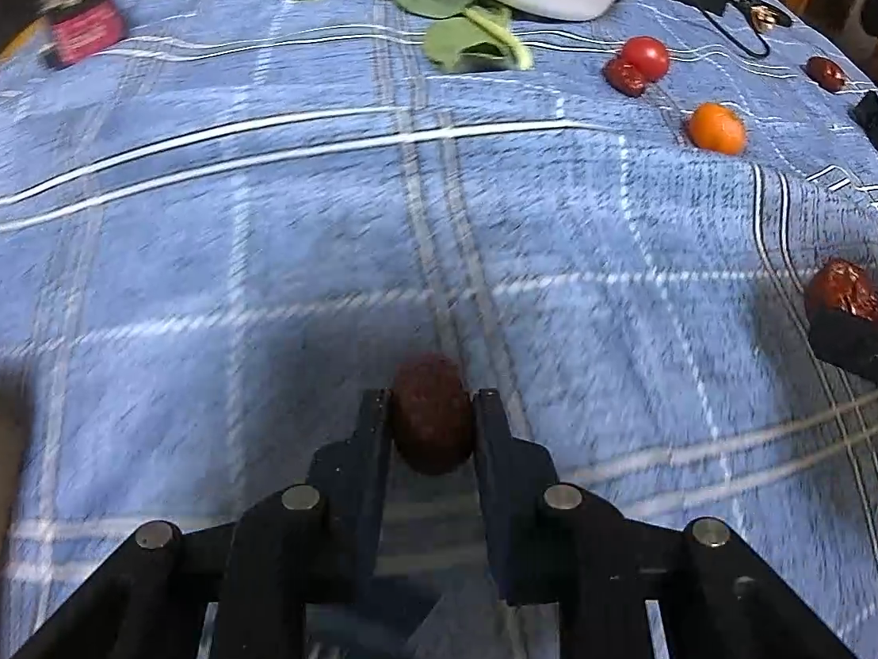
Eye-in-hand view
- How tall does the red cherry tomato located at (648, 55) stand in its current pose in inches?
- It stands 0.8 inches high.
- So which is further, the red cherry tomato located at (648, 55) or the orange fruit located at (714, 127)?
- the red cherry tomato
